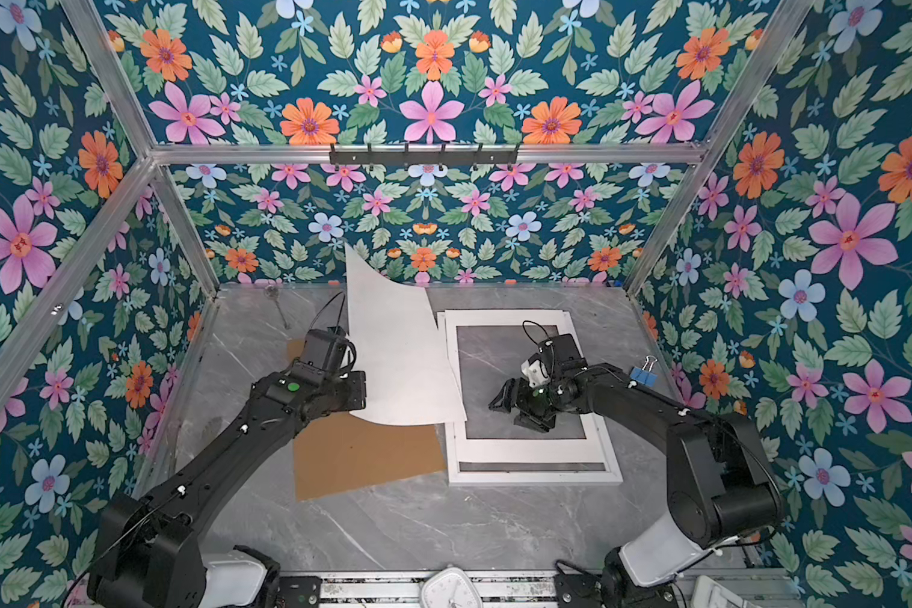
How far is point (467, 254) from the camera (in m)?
1.187
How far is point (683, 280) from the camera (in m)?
1.053
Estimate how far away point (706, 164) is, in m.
0.958
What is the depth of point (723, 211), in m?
0.929
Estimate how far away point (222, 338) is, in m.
1.124
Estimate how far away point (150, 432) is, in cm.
98.7
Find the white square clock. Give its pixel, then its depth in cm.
(451, 601), 72.0 cm
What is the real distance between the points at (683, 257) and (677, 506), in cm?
76.3
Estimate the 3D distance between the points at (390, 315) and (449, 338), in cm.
16.0
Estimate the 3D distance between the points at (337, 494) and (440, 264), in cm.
65.0
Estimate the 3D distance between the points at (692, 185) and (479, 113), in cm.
51.3
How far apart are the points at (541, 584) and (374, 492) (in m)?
0.338
